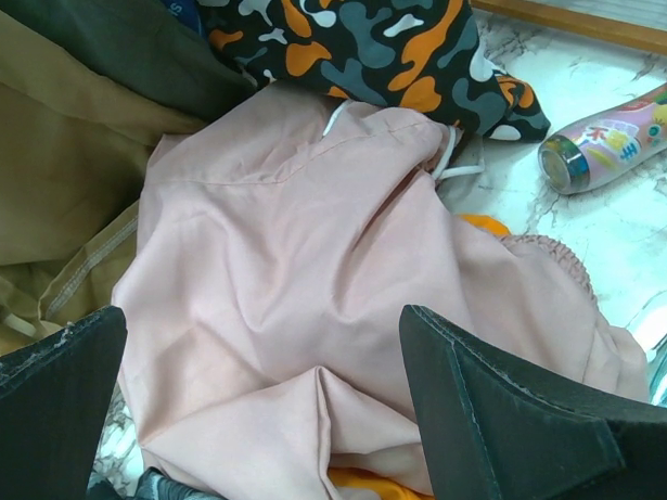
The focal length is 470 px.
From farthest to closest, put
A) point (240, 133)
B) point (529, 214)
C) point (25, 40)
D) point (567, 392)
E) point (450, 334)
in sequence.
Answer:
1. point (529, 214)
2. point (240, 133)
3. point (25, 40)
4. point (450, 334)
5. point (567, 392)

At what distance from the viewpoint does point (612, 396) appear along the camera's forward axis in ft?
0.269

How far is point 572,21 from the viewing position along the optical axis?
428mm

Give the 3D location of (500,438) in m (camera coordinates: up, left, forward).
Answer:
(-0.033, -0.029, 0.085)

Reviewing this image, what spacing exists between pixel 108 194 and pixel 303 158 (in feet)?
0.567

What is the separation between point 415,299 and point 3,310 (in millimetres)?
430

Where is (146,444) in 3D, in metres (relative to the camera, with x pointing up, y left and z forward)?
(-0.122, 0.118, 0.282)

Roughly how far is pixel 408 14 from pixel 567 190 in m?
0.173

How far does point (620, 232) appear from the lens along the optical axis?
34.3 centimetres

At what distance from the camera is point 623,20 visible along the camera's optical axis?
436mm

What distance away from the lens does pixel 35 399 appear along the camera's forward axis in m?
0.087

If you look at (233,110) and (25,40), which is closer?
(25,40)

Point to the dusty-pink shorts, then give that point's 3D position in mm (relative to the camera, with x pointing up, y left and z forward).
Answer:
[300, 273], at (-13, 19, 260)

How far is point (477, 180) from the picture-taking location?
0.399m

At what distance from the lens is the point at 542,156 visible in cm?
37.0

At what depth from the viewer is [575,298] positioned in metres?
0.248

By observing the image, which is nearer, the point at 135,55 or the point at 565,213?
the point at 135,55

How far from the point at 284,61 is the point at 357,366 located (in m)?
0.215
